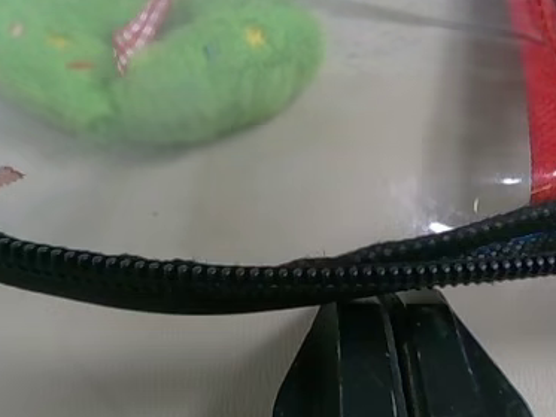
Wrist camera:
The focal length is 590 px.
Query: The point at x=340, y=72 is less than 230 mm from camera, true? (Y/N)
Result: Y.
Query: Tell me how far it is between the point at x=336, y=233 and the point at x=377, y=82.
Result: roughly 47 mm
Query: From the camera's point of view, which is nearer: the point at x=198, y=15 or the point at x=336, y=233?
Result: The point at x=336, y=233 is in front.
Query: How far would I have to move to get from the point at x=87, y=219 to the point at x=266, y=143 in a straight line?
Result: approx 41 mm
